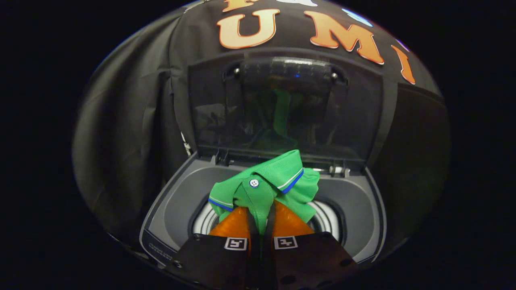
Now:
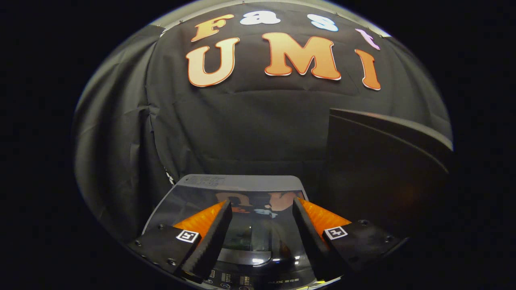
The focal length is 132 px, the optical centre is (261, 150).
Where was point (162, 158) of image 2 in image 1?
[180, 124]
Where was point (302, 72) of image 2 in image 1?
[349, 49]
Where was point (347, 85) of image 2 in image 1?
[389, 72]
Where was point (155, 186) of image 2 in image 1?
[168, 155]
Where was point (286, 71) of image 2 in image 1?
[333, 45]
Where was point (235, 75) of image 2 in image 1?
[276, 40]
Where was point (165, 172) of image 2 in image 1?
[182, 139]
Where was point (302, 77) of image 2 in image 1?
[349, 54]
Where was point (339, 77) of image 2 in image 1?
[383, 62]
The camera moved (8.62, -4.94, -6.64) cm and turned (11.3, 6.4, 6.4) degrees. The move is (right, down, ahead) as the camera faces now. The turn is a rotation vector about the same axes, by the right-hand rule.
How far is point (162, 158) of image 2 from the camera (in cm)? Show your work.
Same point in image 1: (180, 124)
Lens distortion: too large to triangulate
Estimated depth: about 63.6 cm
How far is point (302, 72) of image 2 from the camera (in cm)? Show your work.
Same point in image 1: (349, 49)
Lens distortion: too large to triangulate
Estimated depth: about 46.7 cm
